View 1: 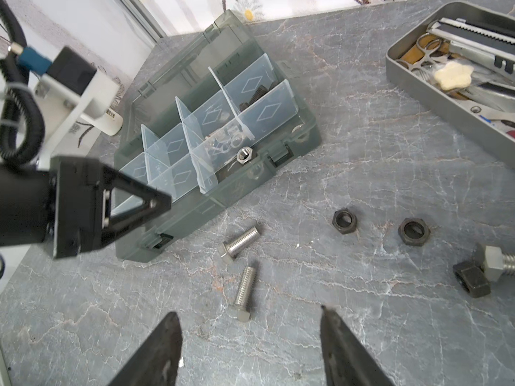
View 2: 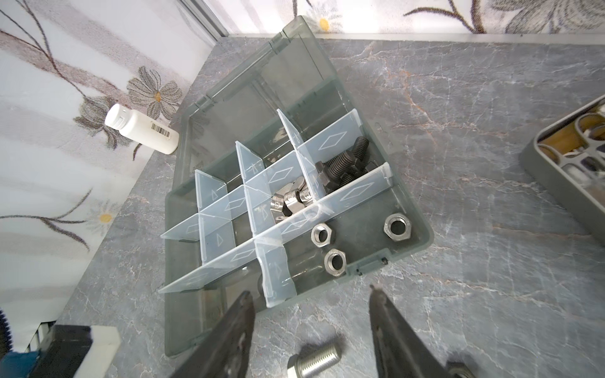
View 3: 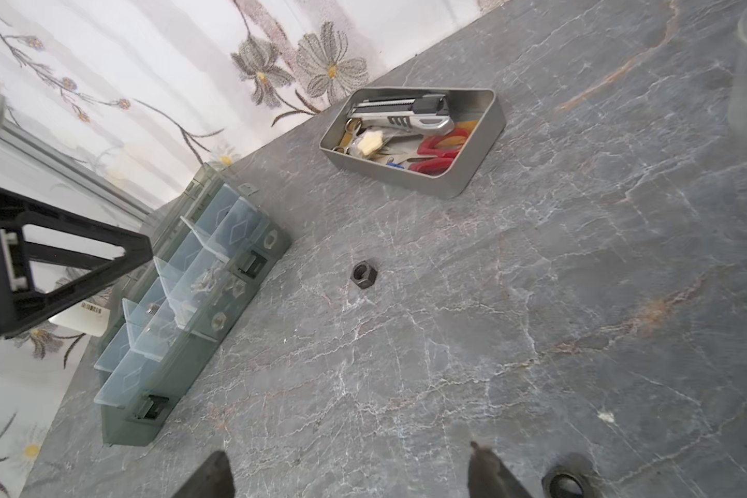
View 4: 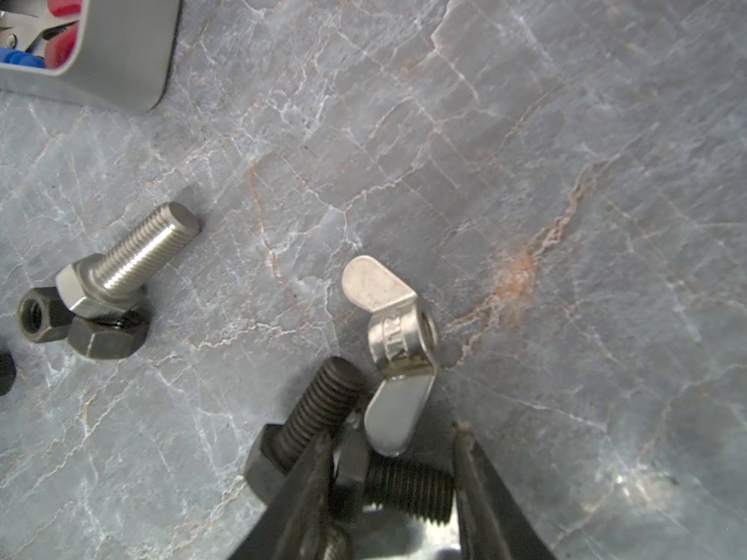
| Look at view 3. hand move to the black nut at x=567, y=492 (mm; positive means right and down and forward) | 112, 86, 49 |
